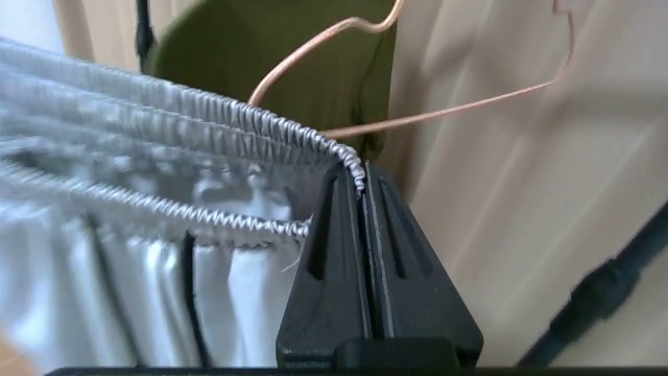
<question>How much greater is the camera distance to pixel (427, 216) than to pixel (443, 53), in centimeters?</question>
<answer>14.9</answer>
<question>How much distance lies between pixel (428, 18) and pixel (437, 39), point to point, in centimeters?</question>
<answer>3.4</answer>
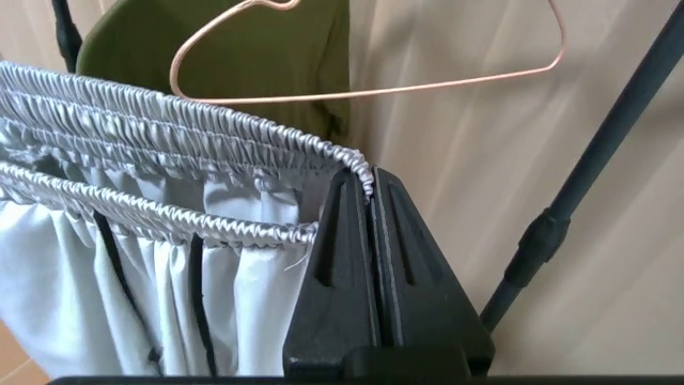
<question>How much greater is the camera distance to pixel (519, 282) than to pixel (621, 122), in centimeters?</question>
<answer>9.7</answer>
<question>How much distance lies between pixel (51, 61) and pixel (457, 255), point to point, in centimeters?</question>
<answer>107.8</answer>
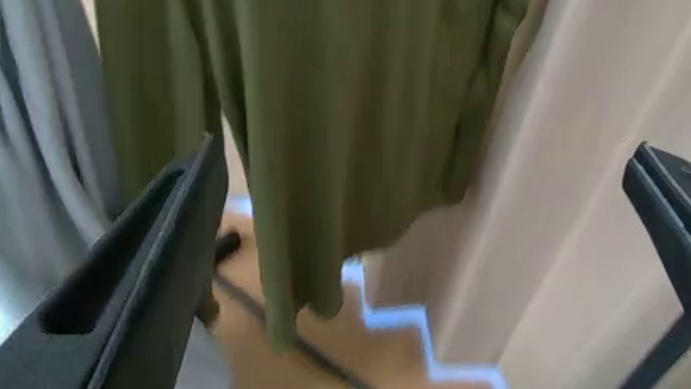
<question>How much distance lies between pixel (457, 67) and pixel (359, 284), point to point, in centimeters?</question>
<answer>56.6</answer>
